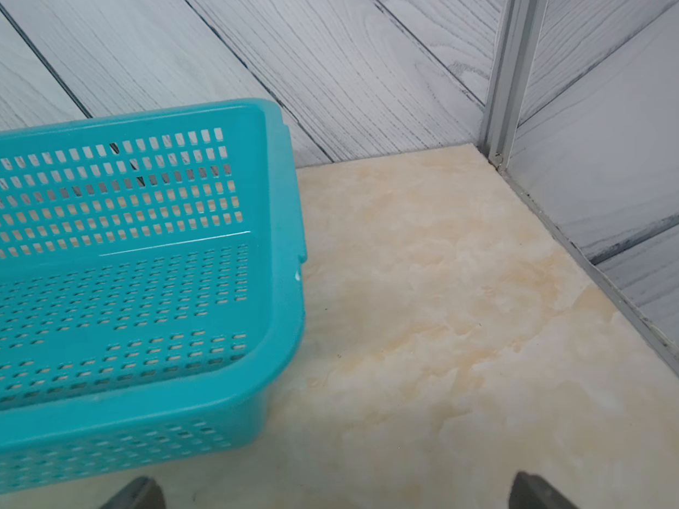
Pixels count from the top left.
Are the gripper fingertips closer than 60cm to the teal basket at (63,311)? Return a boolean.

True

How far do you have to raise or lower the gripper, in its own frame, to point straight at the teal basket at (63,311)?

Down 6.5cm

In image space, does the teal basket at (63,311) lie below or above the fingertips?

Above

